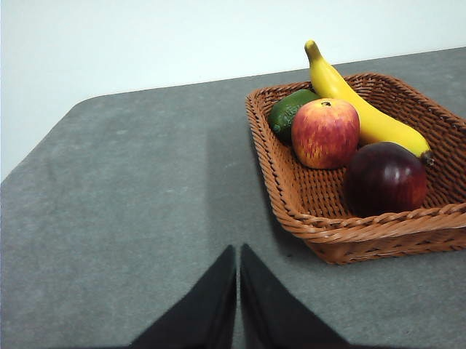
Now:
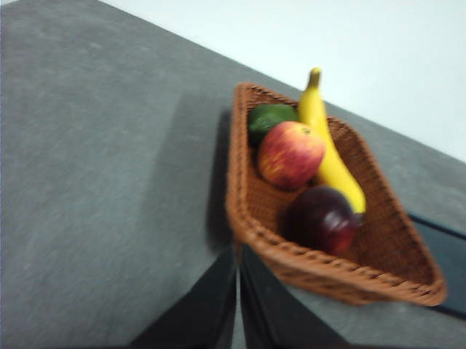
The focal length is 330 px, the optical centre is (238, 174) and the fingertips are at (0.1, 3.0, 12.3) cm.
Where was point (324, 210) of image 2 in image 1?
[377, 169]
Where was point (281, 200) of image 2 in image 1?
[336, 180]
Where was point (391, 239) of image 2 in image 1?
out of view
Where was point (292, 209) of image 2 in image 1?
[346, 183]
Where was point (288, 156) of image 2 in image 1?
[321, 136]
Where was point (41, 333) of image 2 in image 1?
out of view
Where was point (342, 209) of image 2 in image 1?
[396, 159]
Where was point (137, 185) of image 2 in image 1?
[197, 231]
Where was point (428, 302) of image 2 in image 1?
out of view
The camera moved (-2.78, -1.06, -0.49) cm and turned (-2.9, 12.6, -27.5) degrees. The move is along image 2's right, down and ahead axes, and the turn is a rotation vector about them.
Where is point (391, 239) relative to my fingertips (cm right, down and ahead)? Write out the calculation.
Same point in image 1: out of view, so can't triangulate
Estimated depth ≈ 32.5 cm
Right of the camera ≈ 14.9 cm
Down from the camera ≈ 6.3 cm
From the fingertips = (right, down, depth) - fingertips = (14.9, 6.3, 32.5) - (0.1, 3.0, 12.3) = (14.8, 3.3, 20.2) cm
Would the fingertips close on that exact spot? no
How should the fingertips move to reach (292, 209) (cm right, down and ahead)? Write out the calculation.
Same point in image 1: (346, 183)
Lens distortion: small
With the camera's turn undone = (346, 183) rotated by (2.9, -12.6, 27.5) degrees = (261, 197)
Shift in x = 261 - 292 = -31 px
Pixels from centre = 261 - 238 = 23 px
Depth = (focal length * move right - pixels from centre * move ahead) / shift = (330 * (-2.78) - 23 * (-0.49)) / (-31) = (-917.4 - (-11.27)) / (-31) = -906.13 / (-31) = 29.2 cm
Right of the camera = (x - centre x) * depth / focal length = (292 - 238) * 29.2 / 330 = 4.8 cm
Down from the camera = (y - centre y) * depth / focal length = (209 - 174) * 29.2 / 330 = 3.1 cm
From the fingertips = (right, down, depth) - fingertips = (4.8, 3.1, 29.2) - (0.1, 3.0, 12.3) = (4.7, 0.1, 16.9) cm
Would the fingertips close on that exact spot? no
